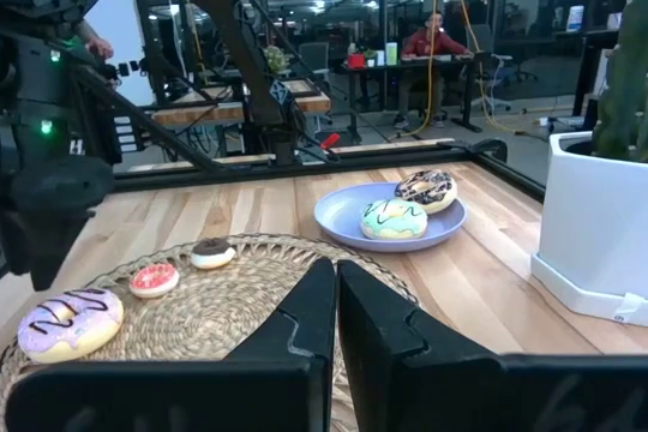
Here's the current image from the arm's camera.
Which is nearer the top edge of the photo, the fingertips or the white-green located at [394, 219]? the white-green located at [394, 219]
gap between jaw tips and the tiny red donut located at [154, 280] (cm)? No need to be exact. approximately 34 cm
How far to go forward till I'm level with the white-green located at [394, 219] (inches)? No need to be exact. approximately 14 in
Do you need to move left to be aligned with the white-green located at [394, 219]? no
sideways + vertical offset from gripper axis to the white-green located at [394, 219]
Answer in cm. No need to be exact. 9 cm right, 11 cm down
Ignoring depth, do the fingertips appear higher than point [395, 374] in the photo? yes
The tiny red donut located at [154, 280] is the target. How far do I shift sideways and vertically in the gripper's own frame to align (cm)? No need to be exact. 17 cm left, 15 cm down
